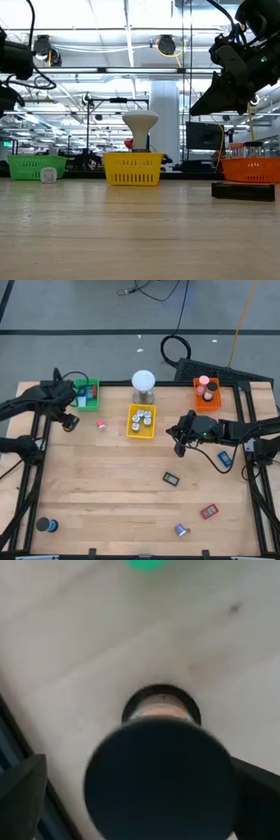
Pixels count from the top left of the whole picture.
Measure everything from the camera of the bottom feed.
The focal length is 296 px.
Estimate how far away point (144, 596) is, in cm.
16.3
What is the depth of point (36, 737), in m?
0.193
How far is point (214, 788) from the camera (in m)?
0.082
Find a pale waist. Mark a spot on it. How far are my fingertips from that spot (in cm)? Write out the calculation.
Where the fingertips would meet: pixel (129, 764), depth: about 11.0 cm
Pale waist: pixel (160, 765), depth: about 8.3 cm
Forward = object depth - fingertip depth = 8.3 - 11.0 = -2.7 cm
Right of the fingertips: about 0.6 cm
Down from the fingertips: about -0.4 cm
Total distance = sqrt(forward^2 + right^2 + down^2) = sqrt((-2.7)^2 + 0.6^2 + (-0.4)^2) = 2.8 cm
